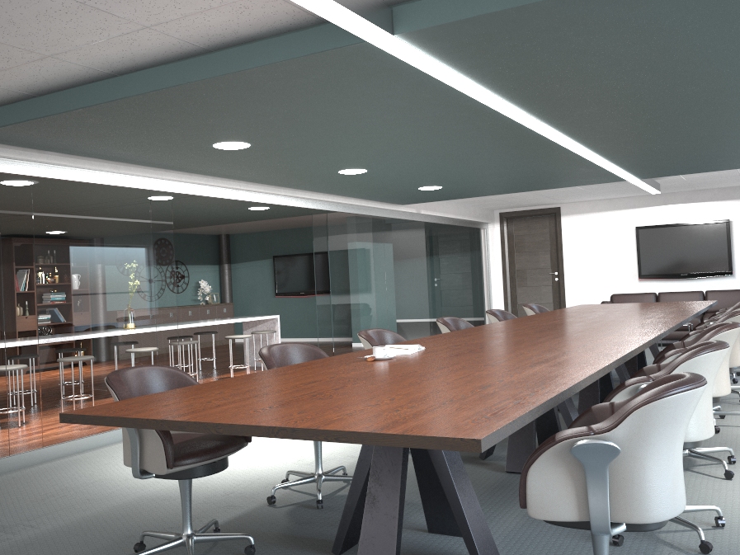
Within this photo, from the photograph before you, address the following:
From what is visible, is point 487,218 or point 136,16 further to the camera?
point 487,218

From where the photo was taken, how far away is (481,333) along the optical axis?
460 cm

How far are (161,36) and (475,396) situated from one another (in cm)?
216

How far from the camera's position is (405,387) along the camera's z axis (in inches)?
95.5

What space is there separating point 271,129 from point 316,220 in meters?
3.30

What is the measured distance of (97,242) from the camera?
17.3ft

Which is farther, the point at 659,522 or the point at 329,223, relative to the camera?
the point at 329,223

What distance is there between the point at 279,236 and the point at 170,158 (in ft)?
30.4

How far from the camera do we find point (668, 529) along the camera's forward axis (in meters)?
2.96

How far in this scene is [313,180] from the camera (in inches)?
264

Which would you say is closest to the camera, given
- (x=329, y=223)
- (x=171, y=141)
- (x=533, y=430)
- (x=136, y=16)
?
(x=136, y=16)

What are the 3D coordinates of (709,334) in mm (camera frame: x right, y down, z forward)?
(1690, 284, 3627)

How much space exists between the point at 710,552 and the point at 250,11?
275 cm

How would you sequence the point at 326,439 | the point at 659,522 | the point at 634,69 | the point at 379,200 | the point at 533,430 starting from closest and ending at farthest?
the point at 326,439
the point at 659,522
the point at 634,69
the point at 533,430
the point at 379,200

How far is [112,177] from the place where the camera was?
5.40m

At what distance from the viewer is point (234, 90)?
3.57 m

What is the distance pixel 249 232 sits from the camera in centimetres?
1492

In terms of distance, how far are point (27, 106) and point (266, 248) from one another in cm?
1072

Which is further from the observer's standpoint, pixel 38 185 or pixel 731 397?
pixel 731 397

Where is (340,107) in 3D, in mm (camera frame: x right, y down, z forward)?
(-163, -936, 4022)

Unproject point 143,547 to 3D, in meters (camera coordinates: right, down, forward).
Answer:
(-0.93, 1.11, 3.02)

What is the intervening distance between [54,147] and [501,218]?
8664mm

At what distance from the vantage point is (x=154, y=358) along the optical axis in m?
5.70
